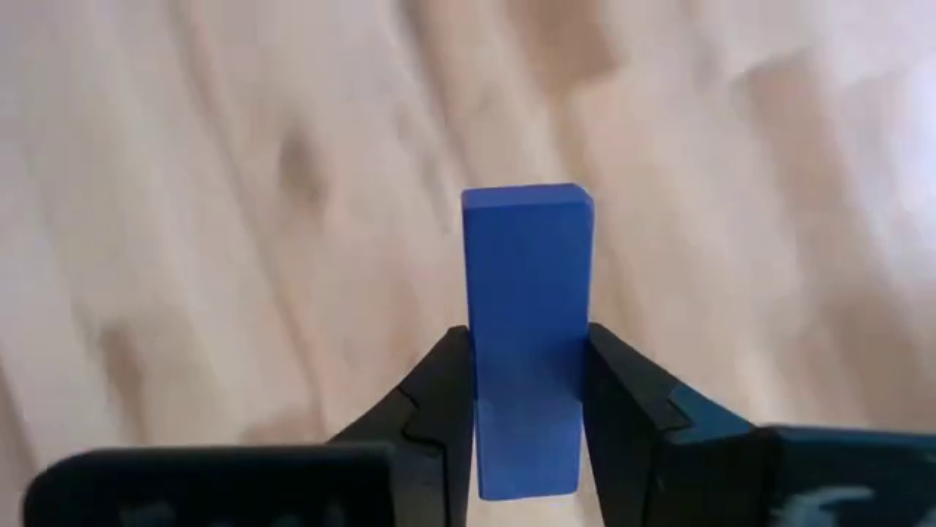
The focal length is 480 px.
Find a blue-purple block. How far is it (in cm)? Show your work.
Position in the image: (528, 316)
Edges: (472, 344), (586, 340)
Size in the image = √((586 - 472)² + (344 - 340)²) = 114 px
Real size ≈ 2.3 cm
Distance = focal length · real size / size in the image = 480 · 2.3 / 114 = 9.7 cm
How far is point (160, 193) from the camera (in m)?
0.21
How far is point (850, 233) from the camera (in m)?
0.21
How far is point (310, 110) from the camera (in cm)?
21.1
